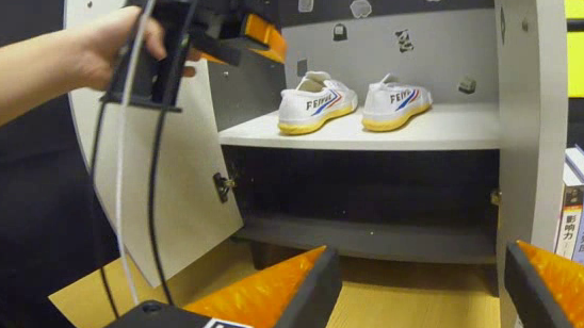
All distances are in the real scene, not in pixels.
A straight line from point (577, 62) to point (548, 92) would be 80.2 centimeters long.
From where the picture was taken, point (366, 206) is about 65.0 centimeters away.
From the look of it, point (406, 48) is 61.9 centimeters from the camera.
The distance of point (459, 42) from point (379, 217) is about 41.7 centimeters.
